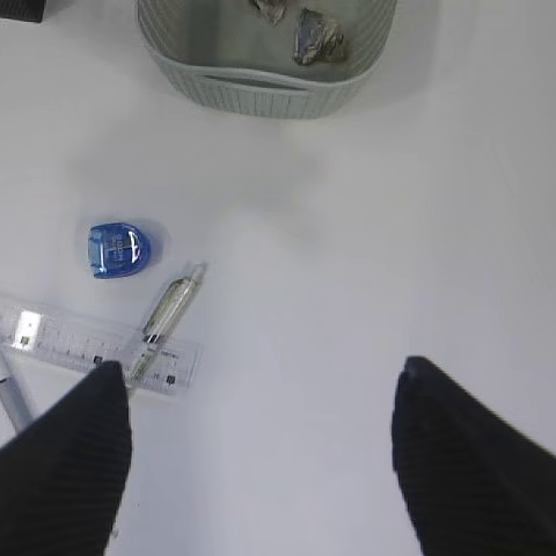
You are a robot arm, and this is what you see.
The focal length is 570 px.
Operator: If I poke the blue sharpener on its right side, will it slide toward the centre of the photo?
Robot: No
Operator: In an image editor, if I drag the blue sharpener horizontally until it overlaps the gripper, which direction, left or right, do I drag?
Robot: Right
